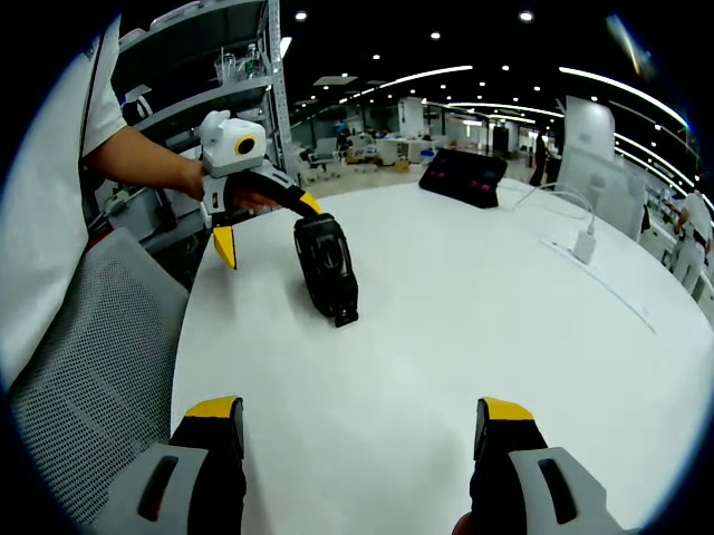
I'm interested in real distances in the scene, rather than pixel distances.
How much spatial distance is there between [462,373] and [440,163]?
588mm

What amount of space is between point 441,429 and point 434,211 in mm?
422

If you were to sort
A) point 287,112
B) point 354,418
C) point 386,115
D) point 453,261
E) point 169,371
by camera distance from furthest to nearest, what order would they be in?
point 386,115 > point 287,112 > point 453,261 > point 169,371 > point 354,418

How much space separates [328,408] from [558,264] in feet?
1.182

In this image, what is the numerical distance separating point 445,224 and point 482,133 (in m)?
5.755

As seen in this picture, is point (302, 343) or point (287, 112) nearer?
point (302, 343)

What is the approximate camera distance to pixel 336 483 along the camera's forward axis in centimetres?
10.6

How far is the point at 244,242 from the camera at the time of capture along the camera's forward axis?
0.426 m

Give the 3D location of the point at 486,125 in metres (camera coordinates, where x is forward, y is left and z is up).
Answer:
(4.046, -3.007, 3.691)

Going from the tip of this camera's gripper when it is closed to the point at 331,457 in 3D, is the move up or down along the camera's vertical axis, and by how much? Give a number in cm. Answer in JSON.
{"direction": "down", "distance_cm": 5.2}

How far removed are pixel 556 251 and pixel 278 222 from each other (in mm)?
554

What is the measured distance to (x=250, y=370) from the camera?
187mm

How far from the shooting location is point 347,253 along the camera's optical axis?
8.66 inches

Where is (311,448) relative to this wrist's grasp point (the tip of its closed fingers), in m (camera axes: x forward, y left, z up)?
(0.002, 0.036, -0.050)

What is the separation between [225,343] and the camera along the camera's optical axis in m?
0.215

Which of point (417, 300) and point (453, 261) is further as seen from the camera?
point (453, 261)

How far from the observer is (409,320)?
0.733 ft

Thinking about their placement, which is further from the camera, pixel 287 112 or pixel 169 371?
pixel 287 112

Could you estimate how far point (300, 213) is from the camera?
0.944 feet

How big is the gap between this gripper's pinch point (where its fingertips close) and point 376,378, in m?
0.052

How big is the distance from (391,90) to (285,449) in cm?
639.9

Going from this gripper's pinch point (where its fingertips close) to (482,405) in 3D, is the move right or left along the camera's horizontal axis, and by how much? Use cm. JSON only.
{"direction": "right", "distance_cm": 5.5}

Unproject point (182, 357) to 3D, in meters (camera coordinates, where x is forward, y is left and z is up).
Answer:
(0.198, 0.196, -0.084)

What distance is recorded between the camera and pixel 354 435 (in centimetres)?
13.6

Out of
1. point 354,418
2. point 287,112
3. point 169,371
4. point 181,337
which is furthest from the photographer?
point 287,112

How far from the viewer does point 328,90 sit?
4207mm

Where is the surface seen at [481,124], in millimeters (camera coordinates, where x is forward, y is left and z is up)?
(4123, -2900, 3749)
